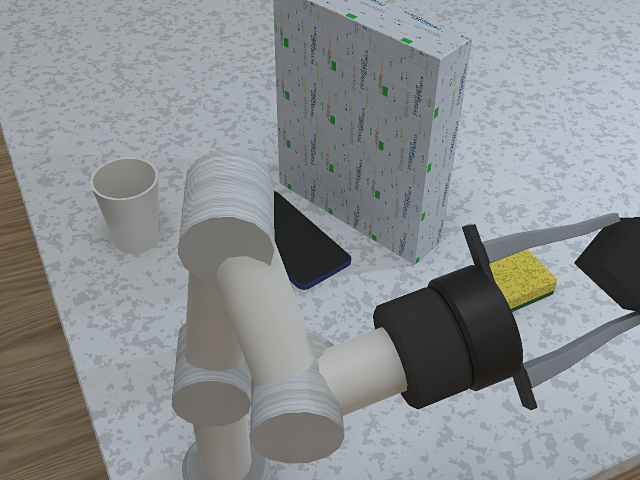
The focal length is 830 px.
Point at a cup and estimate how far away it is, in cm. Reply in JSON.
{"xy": [131, 213], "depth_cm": 92.5}
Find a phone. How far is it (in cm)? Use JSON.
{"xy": [305, 247], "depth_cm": 97.8}
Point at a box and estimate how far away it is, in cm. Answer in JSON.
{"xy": [370, 115], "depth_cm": 88.5}
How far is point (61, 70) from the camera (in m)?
1.259
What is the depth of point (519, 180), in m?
1.081
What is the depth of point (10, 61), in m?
1.276
